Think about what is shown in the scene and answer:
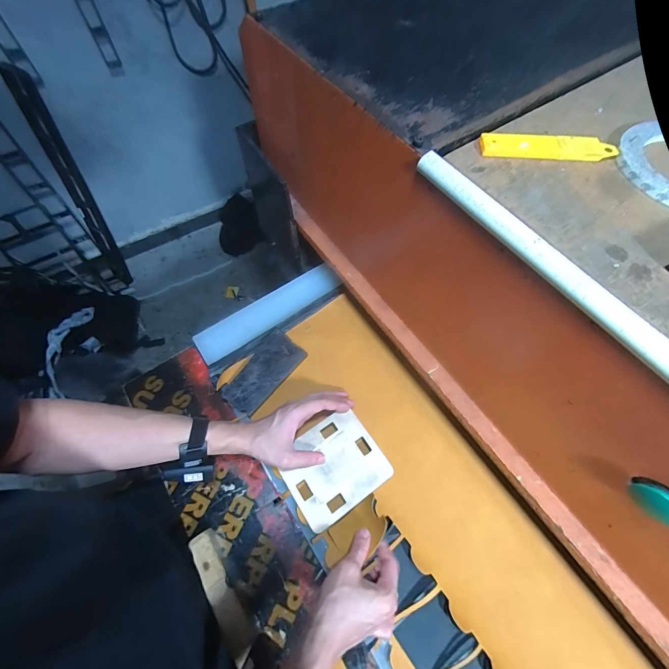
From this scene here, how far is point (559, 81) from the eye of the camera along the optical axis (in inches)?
14.55

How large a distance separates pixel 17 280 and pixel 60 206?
0.47m

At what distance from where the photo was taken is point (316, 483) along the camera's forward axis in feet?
1.63

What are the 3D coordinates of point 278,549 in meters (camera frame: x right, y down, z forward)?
(-0.086, 0.325, 0.506)

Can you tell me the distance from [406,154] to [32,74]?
138.0 cm

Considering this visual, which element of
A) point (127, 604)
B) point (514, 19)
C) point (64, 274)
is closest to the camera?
point (127, 604)

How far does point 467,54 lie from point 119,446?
2.108 feet

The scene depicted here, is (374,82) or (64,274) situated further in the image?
(64,274)

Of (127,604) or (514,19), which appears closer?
(127,604)

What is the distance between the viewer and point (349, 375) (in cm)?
59.8

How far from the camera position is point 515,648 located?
17.29 inches

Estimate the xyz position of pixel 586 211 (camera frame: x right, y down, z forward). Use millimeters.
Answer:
(220, -108, 290)

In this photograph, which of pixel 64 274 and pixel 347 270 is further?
pixel 64 274

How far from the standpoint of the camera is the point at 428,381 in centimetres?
51.1

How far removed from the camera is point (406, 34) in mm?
415

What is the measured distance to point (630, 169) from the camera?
0.31m

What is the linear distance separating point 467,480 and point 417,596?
0.577 feet

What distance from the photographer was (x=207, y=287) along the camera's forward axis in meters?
1.74

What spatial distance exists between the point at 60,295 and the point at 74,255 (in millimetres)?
219

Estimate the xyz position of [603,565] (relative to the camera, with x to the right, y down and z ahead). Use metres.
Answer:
(0.318, 0.274, 0.406)

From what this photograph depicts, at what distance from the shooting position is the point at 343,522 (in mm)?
489

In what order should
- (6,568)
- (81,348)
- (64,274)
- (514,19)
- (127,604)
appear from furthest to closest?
(64,274), (81,348), (514,19), (127,604), (6,568)

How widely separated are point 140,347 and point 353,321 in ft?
4.59
